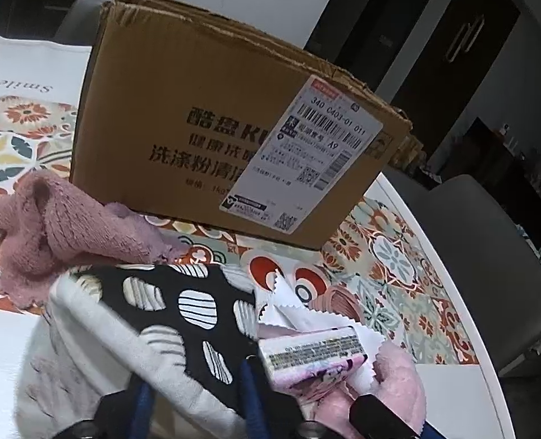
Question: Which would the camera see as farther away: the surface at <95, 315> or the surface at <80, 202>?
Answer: the surface at <80, 202>

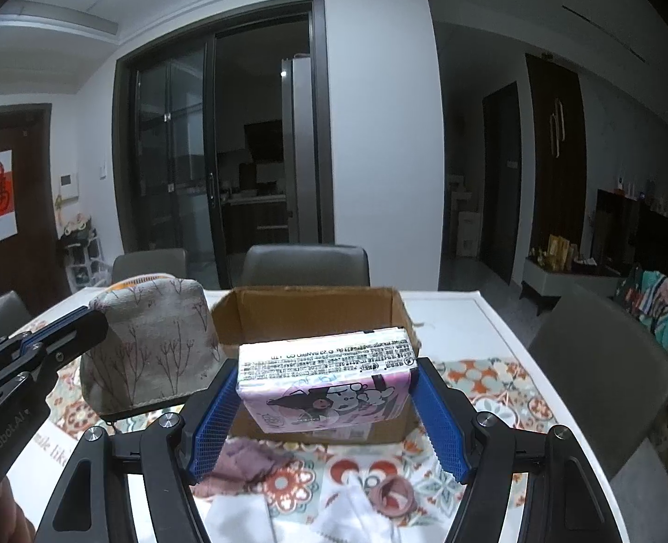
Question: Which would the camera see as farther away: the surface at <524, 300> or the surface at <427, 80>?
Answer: the surface at <524, 300>

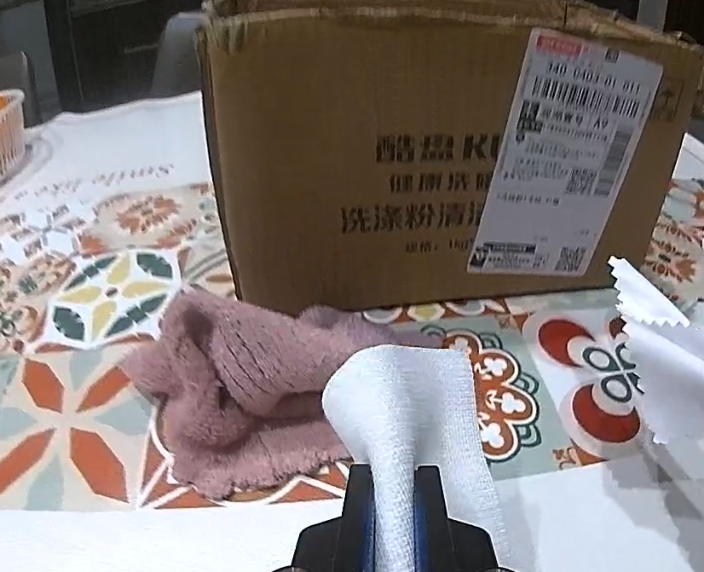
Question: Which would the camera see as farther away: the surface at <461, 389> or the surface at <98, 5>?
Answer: the surface at <98, 5>

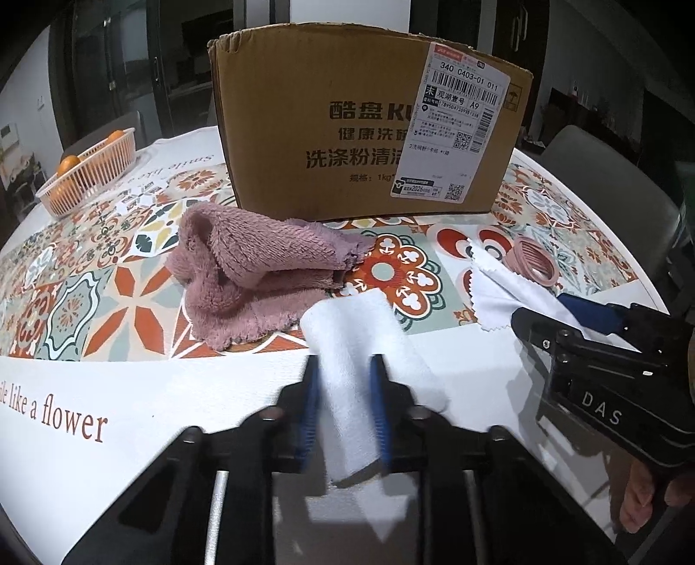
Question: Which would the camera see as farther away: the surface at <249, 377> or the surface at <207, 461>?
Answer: the surface at <249, 377>

